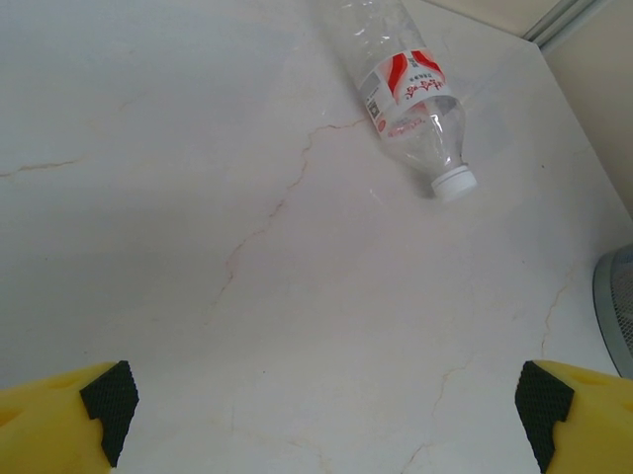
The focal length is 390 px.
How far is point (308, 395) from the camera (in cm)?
22.0
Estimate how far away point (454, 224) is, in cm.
34.0
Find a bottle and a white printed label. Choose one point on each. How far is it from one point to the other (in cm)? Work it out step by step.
Bottle: at (418, 118), depth: about 30.0 cm
White printed label: at (409, 78), depth: about 29.7 cm
Offset in the image plane: about 3.1 cm
Depth offset = 30.0 - 29.7 = 0.3 cm
Total distance = sqrt(offset in the image plane^2 + depth offset^2) = sqrt(3.1^2 + 0.3^2) = 3.1 cm
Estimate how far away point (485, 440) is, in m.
0.261
